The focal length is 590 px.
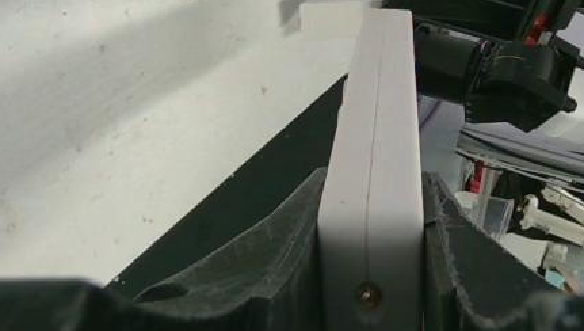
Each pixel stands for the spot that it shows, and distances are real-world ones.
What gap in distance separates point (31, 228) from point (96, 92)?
0.181 feet

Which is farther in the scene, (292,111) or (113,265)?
(292,111)

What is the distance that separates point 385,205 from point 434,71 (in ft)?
1.373

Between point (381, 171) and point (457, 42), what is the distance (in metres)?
0.423

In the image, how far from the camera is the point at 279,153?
391 mm

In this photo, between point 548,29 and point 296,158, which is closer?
point 548,29

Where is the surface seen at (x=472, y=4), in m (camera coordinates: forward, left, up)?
(0.314, -0.101, 0.090)

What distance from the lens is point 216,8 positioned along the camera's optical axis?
0.948ft

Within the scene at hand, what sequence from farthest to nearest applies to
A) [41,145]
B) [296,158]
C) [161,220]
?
[296,158] > [161,220] > [41,145]

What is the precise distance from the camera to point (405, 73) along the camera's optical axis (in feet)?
0.530

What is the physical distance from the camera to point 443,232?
0.098 m

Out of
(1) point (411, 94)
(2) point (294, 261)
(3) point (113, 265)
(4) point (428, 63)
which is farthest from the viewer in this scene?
(4) point (428, 63)

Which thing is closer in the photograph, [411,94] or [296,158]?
[411,94]

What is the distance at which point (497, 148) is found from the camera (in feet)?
2.838

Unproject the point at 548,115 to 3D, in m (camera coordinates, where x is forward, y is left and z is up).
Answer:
(0.467, -0.216, 0.041)

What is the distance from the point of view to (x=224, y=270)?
88mm

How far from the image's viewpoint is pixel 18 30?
208mm

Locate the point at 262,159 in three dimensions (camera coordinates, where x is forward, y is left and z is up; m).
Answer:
(0.373, 0.017, 0.004)

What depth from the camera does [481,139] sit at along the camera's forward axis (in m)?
0.880

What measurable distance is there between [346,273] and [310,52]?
0.962ft

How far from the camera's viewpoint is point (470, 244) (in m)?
0.093

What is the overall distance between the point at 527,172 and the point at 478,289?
83.4cm

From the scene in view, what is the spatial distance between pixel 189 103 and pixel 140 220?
0.059 meters
